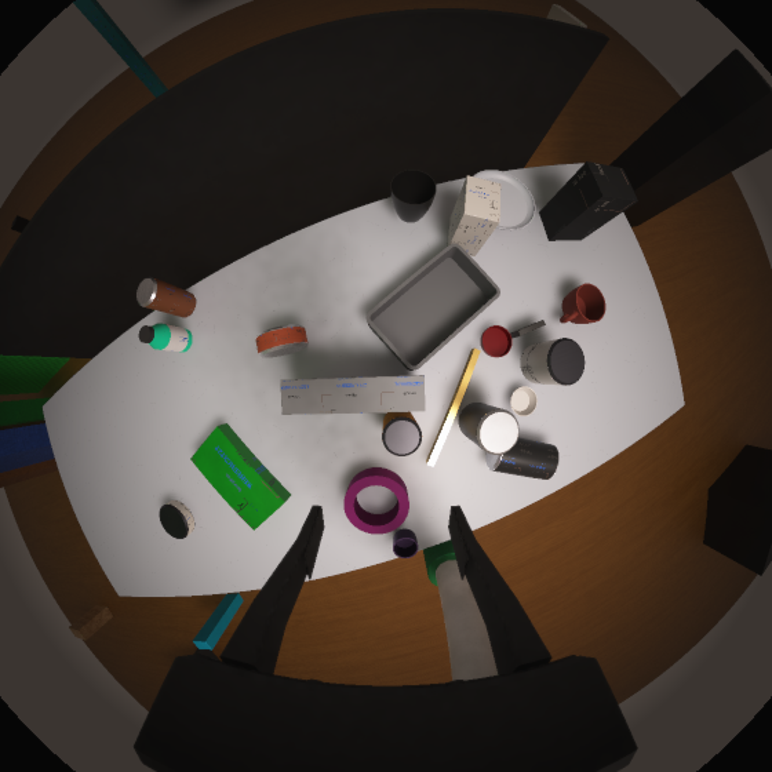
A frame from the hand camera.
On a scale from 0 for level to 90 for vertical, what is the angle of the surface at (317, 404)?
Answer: 0 deg
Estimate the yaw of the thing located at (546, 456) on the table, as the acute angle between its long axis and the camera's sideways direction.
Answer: 13 deg
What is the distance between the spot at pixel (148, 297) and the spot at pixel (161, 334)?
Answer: 2.8 in
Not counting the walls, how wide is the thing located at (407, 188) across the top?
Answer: 2.9 in
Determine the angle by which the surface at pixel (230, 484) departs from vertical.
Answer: 90 deg
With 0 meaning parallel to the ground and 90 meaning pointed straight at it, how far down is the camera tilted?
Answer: 88 deg
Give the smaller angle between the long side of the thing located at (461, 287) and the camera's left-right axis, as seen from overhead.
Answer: 42 deg
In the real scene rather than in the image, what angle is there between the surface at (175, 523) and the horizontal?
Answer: 1 deg
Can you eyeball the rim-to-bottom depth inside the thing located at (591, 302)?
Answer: 2.2 in
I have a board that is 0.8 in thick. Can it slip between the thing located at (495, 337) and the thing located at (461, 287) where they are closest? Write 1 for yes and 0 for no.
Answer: 1
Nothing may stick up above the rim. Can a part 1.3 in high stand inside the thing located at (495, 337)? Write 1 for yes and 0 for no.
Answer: 0
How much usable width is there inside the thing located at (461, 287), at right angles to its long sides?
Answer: 4.1 in
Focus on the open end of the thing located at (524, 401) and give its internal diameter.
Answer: 2.0 in
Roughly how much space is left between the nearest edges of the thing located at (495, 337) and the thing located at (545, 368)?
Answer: 1.1 in
